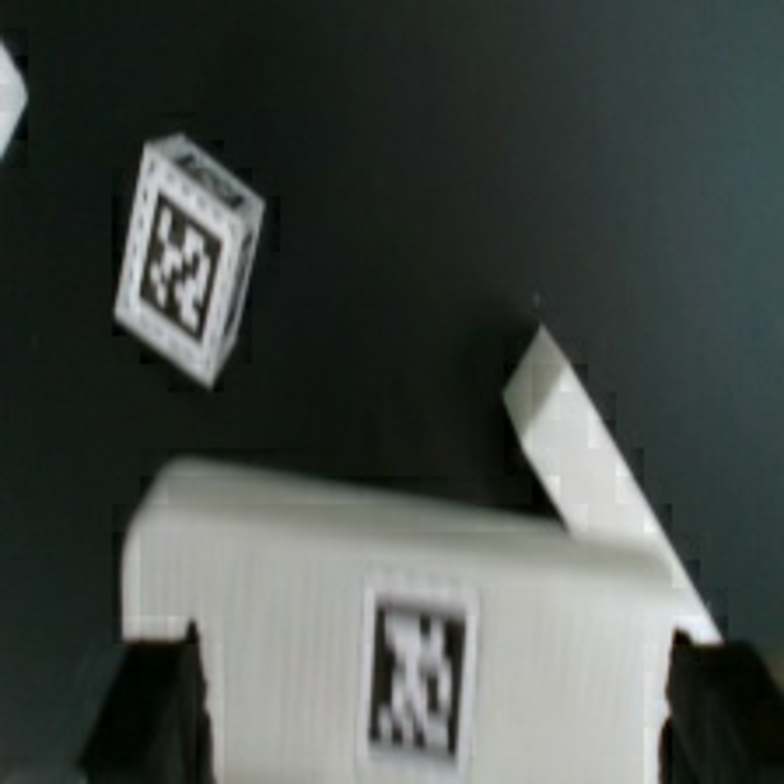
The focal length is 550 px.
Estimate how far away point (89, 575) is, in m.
0.212
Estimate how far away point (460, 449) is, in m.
0.210
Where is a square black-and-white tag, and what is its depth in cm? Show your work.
Pixel: (418, 638)
Opposite edges: (361, 673), (473, 679)
Span in the image = √((473 - 361)² + (679 - 673)²) = 112 px
Physical span ≈ 2.4 cm
Depth = focal length · physical span / span in the image = 550 · 2.4 / 112 = 11.8 cm
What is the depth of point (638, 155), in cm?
19.4
